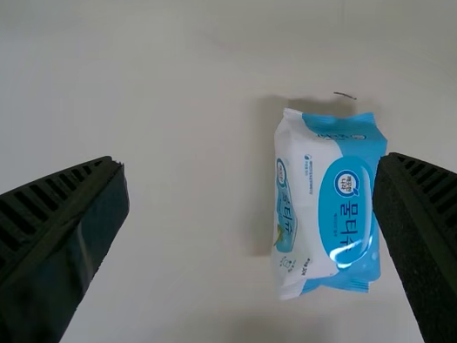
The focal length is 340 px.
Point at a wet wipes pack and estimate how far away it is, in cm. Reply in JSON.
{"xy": [325, 246], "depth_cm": 24.2}
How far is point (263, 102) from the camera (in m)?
0.28
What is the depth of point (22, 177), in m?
0.23
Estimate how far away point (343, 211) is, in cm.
24.5
